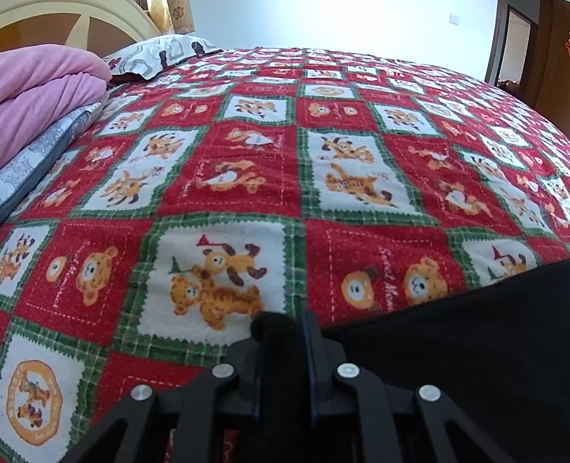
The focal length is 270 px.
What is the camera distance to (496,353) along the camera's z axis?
0.330 feet

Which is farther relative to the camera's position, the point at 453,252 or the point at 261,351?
the point at 453,252

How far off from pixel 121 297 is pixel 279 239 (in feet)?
0.301

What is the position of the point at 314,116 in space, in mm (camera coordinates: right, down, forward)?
(35, -138, 295)

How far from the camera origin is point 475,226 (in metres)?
0.162

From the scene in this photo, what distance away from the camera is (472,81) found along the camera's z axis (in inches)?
34.73

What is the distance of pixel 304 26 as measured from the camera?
60.32 inches

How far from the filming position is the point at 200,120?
287mm

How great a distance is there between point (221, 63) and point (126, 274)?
707 millimetres

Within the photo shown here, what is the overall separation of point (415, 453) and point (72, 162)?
0.394m

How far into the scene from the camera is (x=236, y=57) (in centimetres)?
71.8

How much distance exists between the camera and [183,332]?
0.106m

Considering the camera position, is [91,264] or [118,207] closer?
[91,264]

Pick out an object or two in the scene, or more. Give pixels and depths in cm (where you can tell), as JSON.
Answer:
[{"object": "grey patterned sheet", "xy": [18, 172]}, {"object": "patterned pillow", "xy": [158, 53], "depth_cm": 56.2}, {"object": "folded pink blanket", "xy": [9, 99]}, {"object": "black pants", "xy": [489, 347], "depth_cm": 10.3}, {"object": "cream headboard", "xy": [53, 12]}]

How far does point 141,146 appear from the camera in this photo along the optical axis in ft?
0.821

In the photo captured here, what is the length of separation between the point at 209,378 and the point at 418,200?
0.179 m

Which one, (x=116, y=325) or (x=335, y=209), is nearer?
(x=116, y=325)

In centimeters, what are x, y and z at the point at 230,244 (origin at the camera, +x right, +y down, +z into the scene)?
(-2.9, 0.7, 14.1)
